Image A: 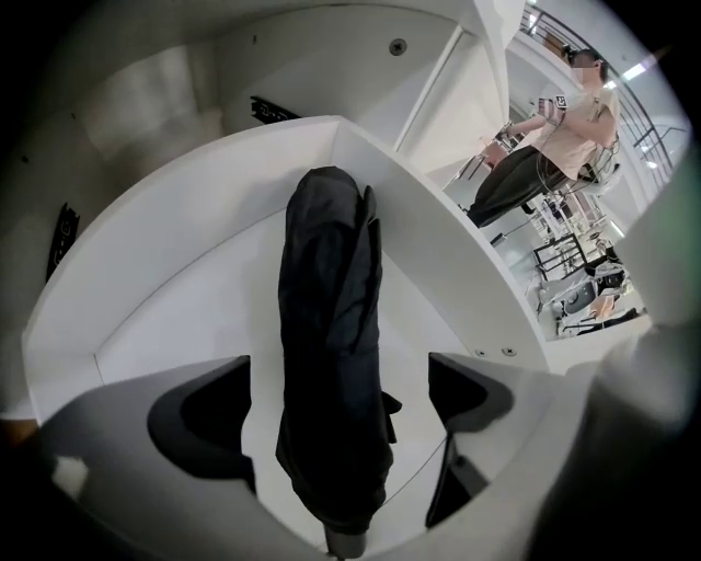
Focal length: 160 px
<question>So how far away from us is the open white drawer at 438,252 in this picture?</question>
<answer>11.9 centimeters.</answer>
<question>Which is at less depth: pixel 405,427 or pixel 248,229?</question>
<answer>Pixel 405,427.</answer>
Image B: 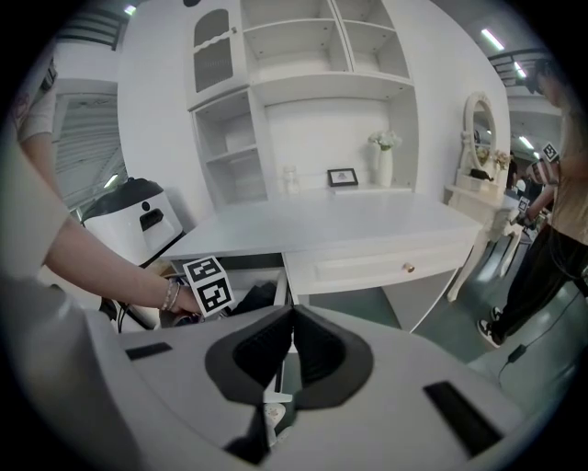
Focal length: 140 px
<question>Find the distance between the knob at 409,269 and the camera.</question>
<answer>28.0 centimeters.</answer>
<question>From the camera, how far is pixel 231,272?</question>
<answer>42.1 centimeters.</answer>
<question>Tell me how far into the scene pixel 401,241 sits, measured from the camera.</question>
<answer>25.7 centimeters.</answer>
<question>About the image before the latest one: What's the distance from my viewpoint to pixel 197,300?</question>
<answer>11.2 centimeters.</answer>
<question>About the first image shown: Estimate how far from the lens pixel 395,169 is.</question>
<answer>10.4 centimeters.</answer>
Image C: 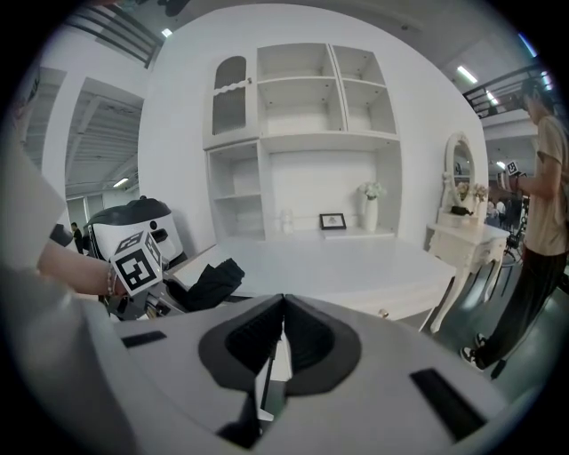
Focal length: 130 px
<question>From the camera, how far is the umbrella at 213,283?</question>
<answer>22.9 centimeters.</answer>
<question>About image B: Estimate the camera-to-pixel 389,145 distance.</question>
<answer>49.9 centimeters.</answer>
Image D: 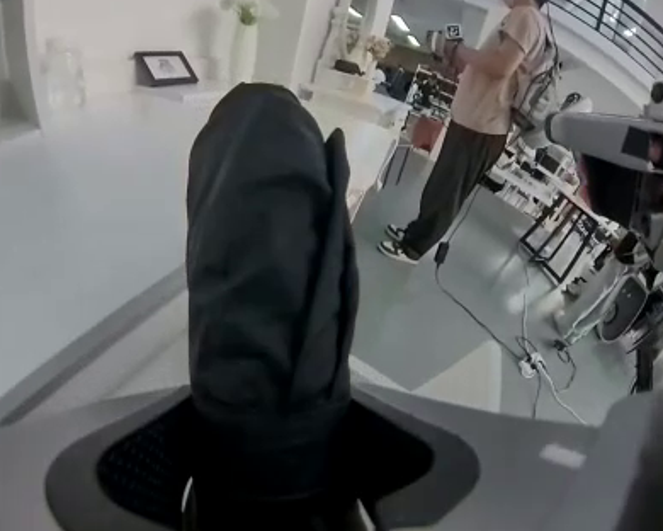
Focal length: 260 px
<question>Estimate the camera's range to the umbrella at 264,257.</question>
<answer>7.8 centimeters.</answer>
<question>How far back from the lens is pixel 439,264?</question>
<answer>175.3 centimeters.</answer>
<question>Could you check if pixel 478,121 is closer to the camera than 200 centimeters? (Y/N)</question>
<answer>Y.</answer>
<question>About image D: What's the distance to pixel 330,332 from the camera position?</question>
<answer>8.5 centimeters.</answer>
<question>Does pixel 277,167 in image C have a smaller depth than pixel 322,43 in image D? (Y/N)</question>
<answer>Y.</answer>
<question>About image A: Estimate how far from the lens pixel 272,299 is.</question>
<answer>12.8 centimeters.</answer>
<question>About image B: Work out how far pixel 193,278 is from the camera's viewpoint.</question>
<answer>19.8 centimeters.</answer>
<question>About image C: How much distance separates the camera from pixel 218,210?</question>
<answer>67.1 centimeters.</answer>
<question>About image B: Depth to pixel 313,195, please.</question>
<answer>62.1 centimeters.</answer>
